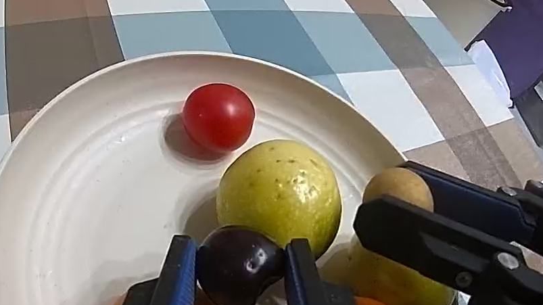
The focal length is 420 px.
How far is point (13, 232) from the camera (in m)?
0.154
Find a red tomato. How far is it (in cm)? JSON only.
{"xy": [219, 115], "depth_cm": 20.8}
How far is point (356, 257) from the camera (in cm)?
18.4
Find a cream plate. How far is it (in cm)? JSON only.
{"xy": [77, 192], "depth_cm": 18.6}
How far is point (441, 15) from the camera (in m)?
1.293
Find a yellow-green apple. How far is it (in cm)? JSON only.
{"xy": [278, 195], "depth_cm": 16.5}
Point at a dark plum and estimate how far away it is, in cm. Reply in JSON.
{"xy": [241, 268], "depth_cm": 12.1}
